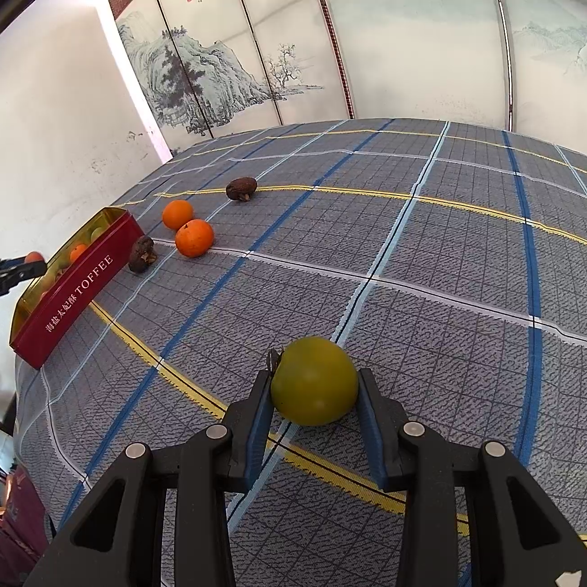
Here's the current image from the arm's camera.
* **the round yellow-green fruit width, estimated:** 1.3in.
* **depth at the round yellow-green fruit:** 3.8in.
